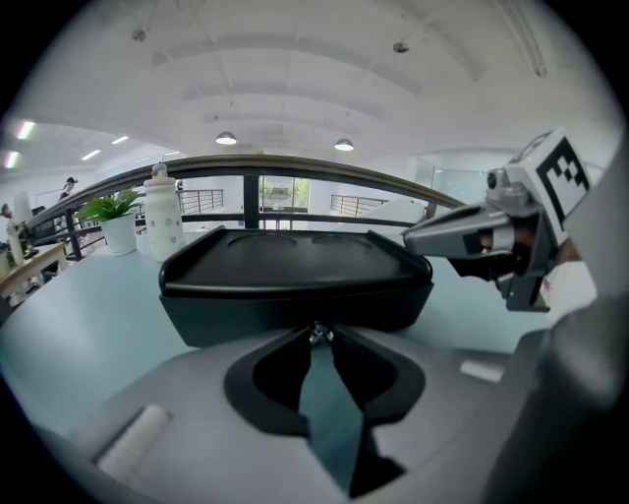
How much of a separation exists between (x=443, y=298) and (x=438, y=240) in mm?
175

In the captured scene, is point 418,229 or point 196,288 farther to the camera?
point 418,229

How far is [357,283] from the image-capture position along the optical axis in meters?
0.121

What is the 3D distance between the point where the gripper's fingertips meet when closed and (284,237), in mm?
122

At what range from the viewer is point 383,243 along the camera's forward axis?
187 millimetres

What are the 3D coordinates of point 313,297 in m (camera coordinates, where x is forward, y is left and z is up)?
(0.112, 0.004, -0.036)

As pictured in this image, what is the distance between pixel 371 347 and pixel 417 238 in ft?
0.387

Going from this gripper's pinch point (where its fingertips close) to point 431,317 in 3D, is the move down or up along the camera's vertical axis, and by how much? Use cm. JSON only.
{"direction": "down", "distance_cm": 4.1}

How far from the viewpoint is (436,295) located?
0.717 feet

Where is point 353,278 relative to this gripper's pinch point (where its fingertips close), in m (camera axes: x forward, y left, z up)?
(0.011, -0.021, 0.031)

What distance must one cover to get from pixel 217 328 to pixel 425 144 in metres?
4.874

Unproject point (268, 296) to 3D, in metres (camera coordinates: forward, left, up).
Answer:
(0.109, 0.039, -0.035)

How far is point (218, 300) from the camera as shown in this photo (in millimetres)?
105

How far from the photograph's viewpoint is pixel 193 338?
10.6 cm

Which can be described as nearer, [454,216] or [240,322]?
[240,322]

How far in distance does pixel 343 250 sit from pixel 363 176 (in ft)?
1.990

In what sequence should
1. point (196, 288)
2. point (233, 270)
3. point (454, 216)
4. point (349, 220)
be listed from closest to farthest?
point (196, 288), point (233, 270), point (454, 216), point (349, 220)

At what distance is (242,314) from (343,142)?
482.0 centimetres

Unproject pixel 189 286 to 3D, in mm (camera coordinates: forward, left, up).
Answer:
(86, 94, -26)

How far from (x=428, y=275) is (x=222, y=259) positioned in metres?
0.211

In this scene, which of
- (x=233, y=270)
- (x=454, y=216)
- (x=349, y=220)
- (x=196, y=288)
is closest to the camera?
(x=196, y=288)

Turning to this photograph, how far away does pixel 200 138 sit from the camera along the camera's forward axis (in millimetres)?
3291

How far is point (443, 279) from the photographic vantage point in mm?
276

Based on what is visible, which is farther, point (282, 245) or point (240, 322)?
point (282, 245)

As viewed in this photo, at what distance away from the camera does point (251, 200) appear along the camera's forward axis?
542 mm

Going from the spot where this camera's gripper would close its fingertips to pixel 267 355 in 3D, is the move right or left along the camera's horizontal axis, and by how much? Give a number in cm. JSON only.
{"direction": "left", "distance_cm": 3.1}

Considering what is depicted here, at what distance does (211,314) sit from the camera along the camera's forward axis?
10.1 centimetres
